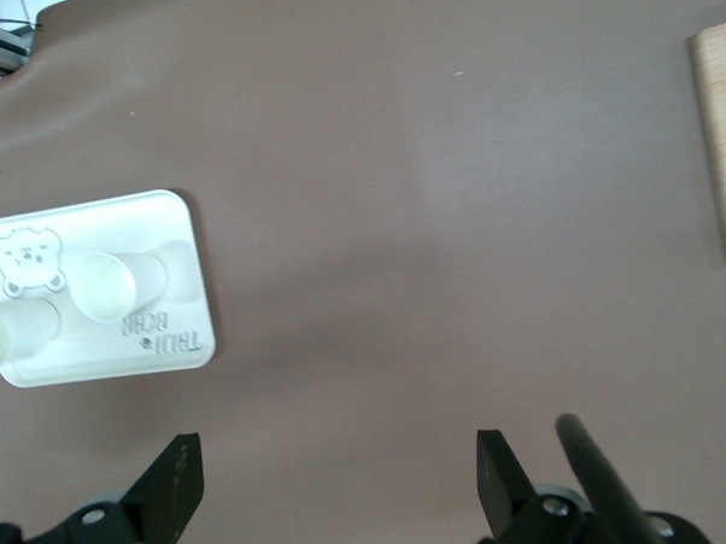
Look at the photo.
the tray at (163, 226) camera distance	56.4 cm
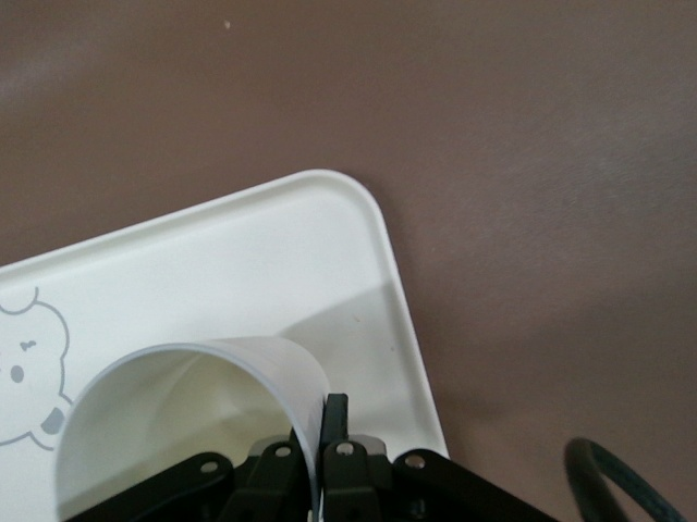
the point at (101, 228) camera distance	23.2 cm
